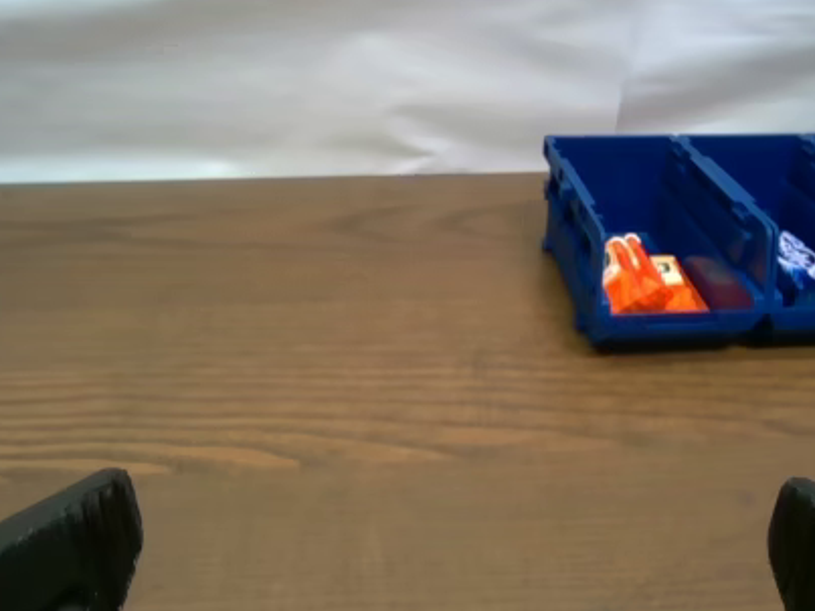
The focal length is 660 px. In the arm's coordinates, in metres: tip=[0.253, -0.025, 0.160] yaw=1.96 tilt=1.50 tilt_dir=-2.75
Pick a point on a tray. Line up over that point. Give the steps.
Tray: pixel (759, 213)
Spot straight below the gripper: below the image
Offset right in the image ≈ 0.162 m
Offset up in the image ≈ 0.277 m
Image right, in the arm's axes = (cos(yaw), sin(yaw)) = (cos(1.96), sin(1.96)) = (-0.379, 0.925)
Image up, in the arm's axes = (-sin(yaw), cos(yaw)) = (-0.925, -0.379)
Move = offset right · image right + offset up · image up = 0.162 · (-0.379, 0.925) + 0.277 · (-0.925, -0.379) = (-0.318, 0.045) m
New position = tip + move = (0.253, -0.025) + (-0.318, 0.045) = (-0.065, 0.020) m
Length of the move = √((-0.318)² + 0.045²) = 0.321 m
Lined up before the move (within 0.02 m)? 0.321 ≥ 0.02, so no
